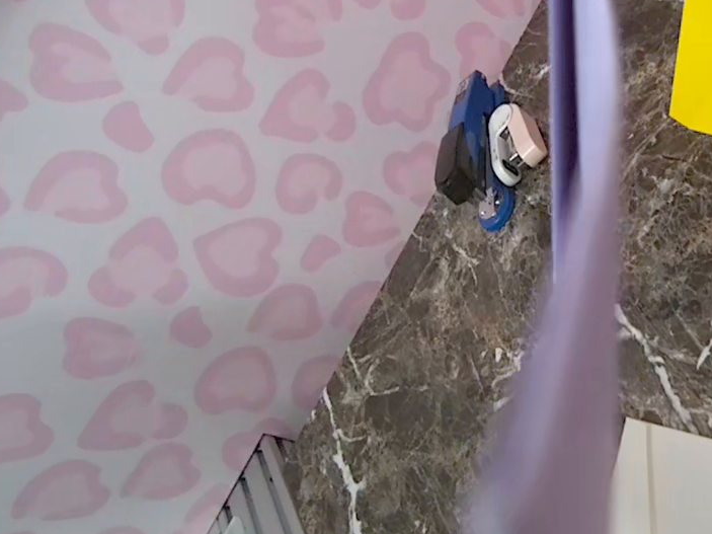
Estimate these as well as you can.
Operator: Would you say the surface at (253, 321) sits under 2 meters away from the camera?
1) Yes
2) No
Robot: 1
Operator: So how far away from us is the surface at (322, 170) in this picture?
1) 0.974 meters
2) 0.678 meters
Robot: 2
Operator: In this picture, how far from the camera is the surface at (453, 430)?
1) 0.253 meters
2) 0.124 meters
3) 0.061 meters
4) 0.515 meters
Robot: 4
Operator: Judge whether the surface at (106, 336) lies more than 1 meter away from the camera.
1) Yes
2) No
Robot: 2
Operator: Distance of the surface at (367, 337) from the lens?
1) 0.664 meters
2) 0.412 meters
Robot: 1
